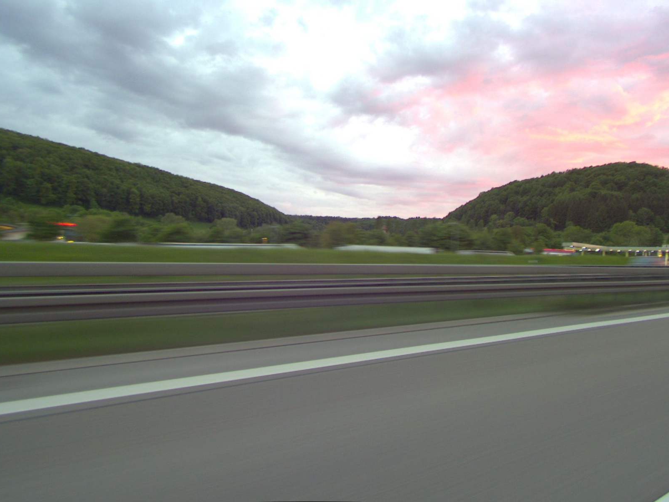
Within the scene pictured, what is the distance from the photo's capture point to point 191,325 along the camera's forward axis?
7.01 m

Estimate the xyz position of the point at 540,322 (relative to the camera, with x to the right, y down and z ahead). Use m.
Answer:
(4.80, 1.60, 9.87)

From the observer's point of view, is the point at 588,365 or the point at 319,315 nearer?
the point at 588,365

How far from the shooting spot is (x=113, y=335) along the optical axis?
19.0 feet

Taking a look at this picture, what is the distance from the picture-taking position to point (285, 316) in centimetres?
806

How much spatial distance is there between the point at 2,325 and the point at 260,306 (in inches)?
132

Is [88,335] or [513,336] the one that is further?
[513,336]

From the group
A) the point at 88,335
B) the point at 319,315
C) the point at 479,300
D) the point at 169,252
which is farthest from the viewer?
the point at 169,252

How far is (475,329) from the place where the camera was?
8746mm

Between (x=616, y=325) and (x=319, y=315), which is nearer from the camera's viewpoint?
(x=319, y=315)

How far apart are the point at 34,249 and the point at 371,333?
78.0 ft

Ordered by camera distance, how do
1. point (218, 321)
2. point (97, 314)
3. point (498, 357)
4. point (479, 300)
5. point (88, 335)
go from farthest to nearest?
point (479, 300) > point (218, 321) > point (498, 357) > point (88, 335) > point (97, 314)

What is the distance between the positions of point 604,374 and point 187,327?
6.15 m

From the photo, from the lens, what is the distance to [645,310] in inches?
514

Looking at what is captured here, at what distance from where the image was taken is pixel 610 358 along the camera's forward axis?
654 centimetres

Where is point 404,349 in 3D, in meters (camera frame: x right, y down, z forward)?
(1.12, 1.52, 6.70)

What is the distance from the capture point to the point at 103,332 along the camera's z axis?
6006 millimetres

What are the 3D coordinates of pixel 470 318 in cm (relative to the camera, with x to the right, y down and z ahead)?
(300, 145, 927)

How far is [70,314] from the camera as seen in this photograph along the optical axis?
515 centimetres

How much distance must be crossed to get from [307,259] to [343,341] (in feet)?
84.7

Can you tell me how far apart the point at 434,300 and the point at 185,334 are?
504cm

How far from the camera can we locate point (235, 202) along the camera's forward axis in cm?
3808

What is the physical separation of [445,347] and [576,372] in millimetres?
1857
